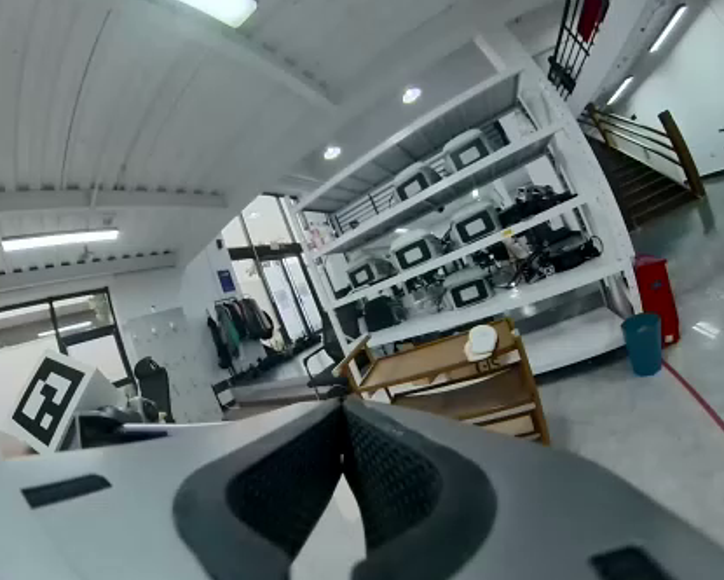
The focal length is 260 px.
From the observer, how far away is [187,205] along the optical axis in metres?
2.659

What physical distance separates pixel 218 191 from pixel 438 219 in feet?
8.897

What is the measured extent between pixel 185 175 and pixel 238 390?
3.365 m

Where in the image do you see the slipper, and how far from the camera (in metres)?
[482, 338], 0.930 metres

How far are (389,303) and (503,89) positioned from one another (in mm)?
1773

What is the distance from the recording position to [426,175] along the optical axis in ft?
5.501

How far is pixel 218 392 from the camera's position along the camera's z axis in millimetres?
4028

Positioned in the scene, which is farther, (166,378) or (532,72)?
(166,378)

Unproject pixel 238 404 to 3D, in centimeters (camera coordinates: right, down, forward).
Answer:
(-190.9, 181.2, 373.5)

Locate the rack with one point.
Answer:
(461, 383)

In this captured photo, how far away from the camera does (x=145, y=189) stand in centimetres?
222.1

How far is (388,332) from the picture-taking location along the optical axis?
207.0 cm

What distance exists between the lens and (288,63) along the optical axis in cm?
166.2

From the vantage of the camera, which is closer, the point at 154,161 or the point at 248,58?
the point at 248,58

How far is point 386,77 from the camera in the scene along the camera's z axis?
1.975 metres

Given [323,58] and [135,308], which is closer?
[323,58]

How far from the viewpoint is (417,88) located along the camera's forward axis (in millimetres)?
2342

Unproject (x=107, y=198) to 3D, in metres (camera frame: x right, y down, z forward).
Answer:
(-2.501, -0.879, 1.860)

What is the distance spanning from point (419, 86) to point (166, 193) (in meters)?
3.035
